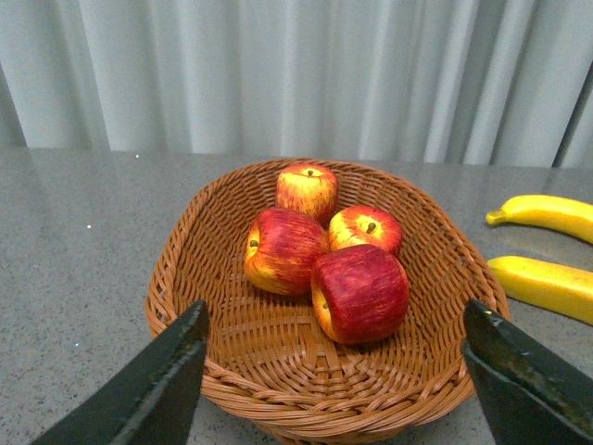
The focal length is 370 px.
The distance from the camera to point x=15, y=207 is 47.1 cm.
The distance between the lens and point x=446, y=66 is 59.5 cm.
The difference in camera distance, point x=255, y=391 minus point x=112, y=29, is -40.4 cm.
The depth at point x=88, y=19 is 55.6 cm.
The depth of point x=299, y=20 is 56.3 cm.
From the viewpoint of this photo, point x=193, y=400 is 9.1 cm away.
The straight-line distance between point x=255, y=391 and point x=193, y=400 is 8.7 cm.
